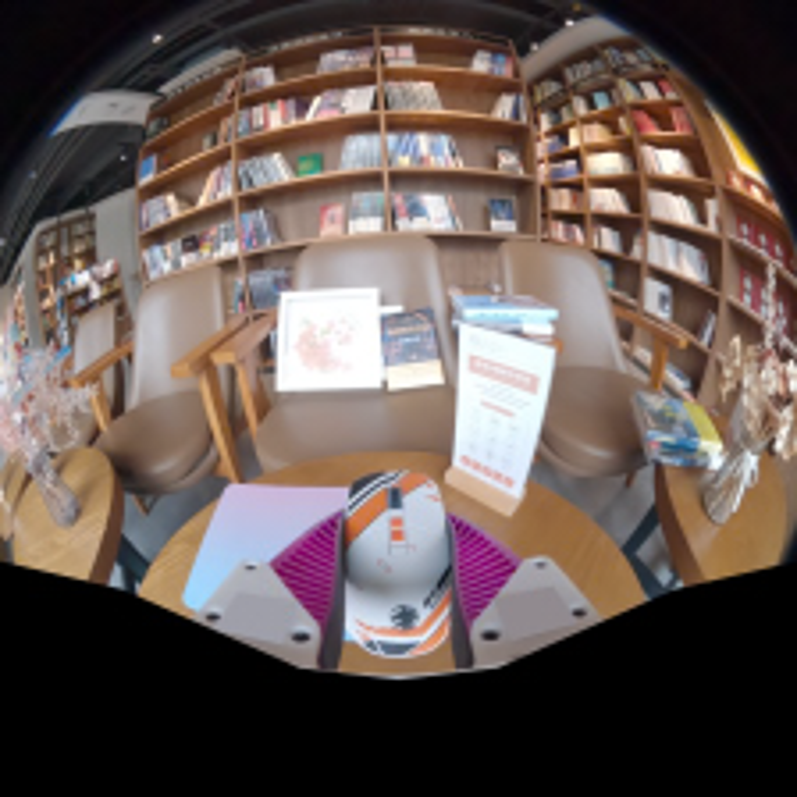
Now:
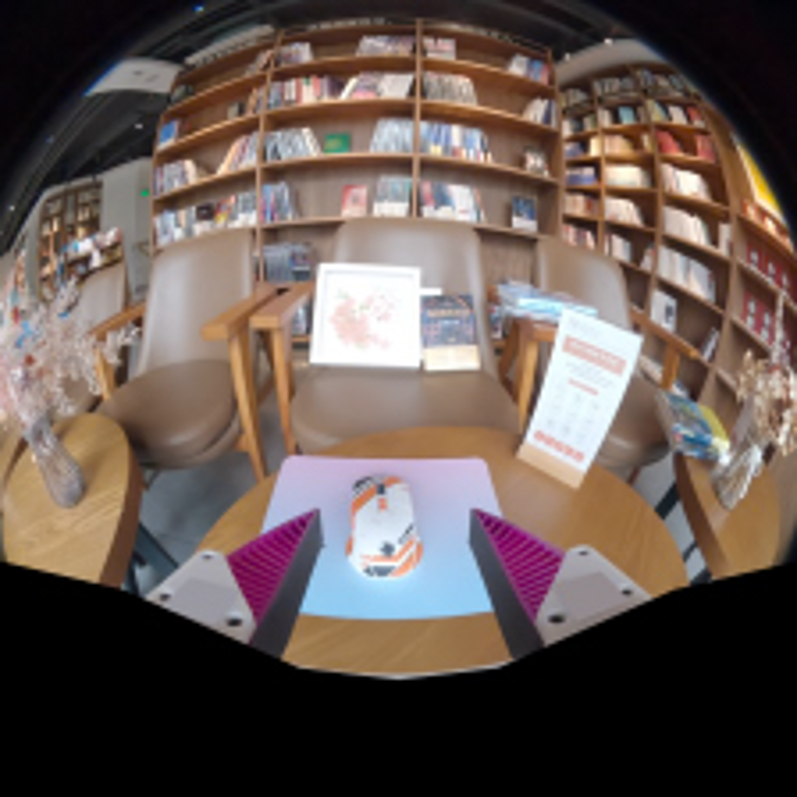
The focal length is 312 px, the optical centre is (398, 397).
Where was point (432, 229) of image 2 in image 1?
[389, 246]
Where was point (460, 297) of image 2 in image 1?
[421, 312]
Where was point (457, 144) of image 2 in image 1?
[425, 152]
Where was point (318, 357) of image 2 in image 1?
[284, 385]
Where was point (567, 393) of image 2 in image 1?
[482, 416]
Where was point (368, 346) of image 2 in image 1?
[331, 370]
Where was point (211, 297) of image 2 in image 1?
[189, 332]
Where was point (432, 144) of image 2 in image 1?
[400, 155]
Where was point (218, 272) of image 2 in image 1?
[193, 308]
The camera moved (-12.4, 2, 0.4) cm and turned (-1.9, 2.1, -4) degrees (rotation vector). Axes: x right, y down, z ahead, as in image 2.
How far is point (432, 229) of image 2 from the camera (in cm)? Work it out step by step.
In image 1: (389, 246)
Lens distortion: too large to triangulate
Estimated depth ≈ 83.2 cm
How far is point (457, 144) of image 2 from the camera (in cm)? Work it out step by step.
In image 1: (425, 152)
Lens distortion: too large to triangulate
Estimated depth ≈ 122.1 cm
